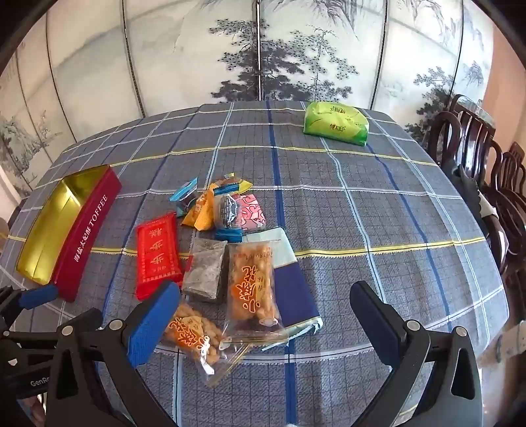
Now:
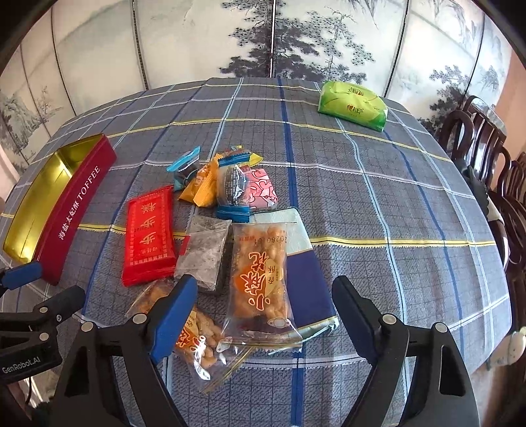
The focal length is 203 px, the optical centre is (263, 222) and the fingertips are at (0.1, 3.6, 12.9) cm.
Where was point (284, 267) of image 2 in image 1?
[271, 277]
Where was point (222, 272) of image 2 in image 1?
[221, 284]
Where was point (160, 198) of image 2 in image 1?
[166, 224]
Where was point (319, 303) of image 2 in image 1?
[303, 305]
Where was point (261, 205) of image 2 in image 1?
[251, 226]
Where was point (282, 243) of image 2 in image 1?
[268, 258]
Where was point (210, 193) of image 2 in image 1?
[208, 219]
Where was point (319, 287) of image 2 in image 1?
[303, 292]
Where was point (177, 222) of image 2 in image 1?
[181, 244]
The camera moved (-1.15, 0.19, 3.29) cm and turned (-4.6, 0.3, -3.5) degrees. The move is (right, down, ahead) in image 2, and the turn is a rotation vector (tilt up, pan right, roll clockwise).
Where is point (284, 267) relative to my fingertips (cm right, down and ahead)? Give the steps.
Match in image 1: (271, 277)
Lens distortion: small
Without the rotation = (271, 277) rotated by (4.6, -0.3, 3.5) degrees = (267, 260)
Disparity in x = 267 − 284 = -17 px
Pixels from centre = 267 − 263 = 4 px
Depth = (focal length × move right − pixels from centre × move ahead) ÷ disparity = (203 × (-1.15) − 4 × 3.29) ÷ (-17) = (-233.45 − 13.16) ÷ (-17) = -246.61 ÷ (-17) = 14.5 cm
Right of the camera = (x − centre x) × depth ÷ focal length = (284 − 263) × 14.5 ÷ 203 = 1.5 cm
Down from the camera = (y − centre y) × depth ÷ focal length = (267 − 222) × 14.5 ÷ 203 = 3.2 cm
From the fingertips = (right, down, depth) − fingertips = (1.5, 3.2, 14.5) − (0.1, 3.6, 12.9) = (1.4, -0.4, 1.6) cm
Would closing now pinch that exact spot? no
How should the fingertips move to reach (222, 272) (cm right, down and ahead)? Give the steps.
Match in image 1: (221, 284)
Lens distortion: small
Without the rotation = (221, 284) rotated by (4.6, -0.3, 3.5) degrees = (218, 264)
Disparity in y = 264 − 272 = -8 px, too small to triangulate
Depth by eye ≈ 15.9 cm
Right of the camera ≈ -3.4 cm
Down from the camera ≈ 4.0 cm
From the fingertips = (right, down, depth) − fingertips = (-3.4, 4.0, 15.9) − (0.1, 3.6, 12.9) = (-3.5, 0.4, 3.0) cm
Would closing now pinch that exact spot? no
